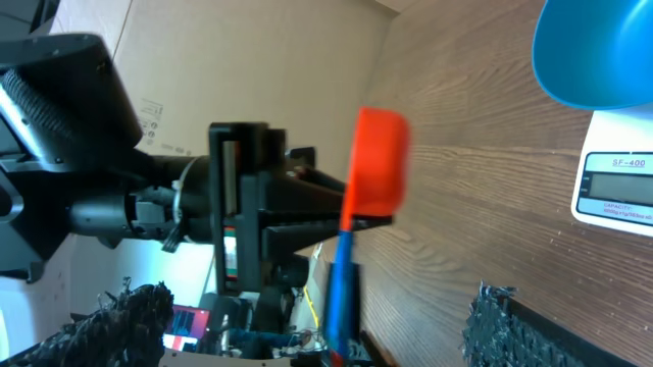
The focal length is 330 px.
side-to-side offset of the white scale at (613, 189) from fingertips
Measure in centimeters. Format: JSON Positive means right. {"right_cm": 23.9}
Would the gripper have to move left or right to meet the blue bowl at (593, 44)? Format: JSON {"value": "right"}
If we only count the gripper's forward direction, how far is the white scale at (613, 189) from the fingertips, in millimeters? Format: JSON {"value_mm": 175}
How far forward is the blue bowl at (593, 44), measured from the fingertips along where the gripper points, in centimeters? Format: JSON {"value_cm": 23.4}
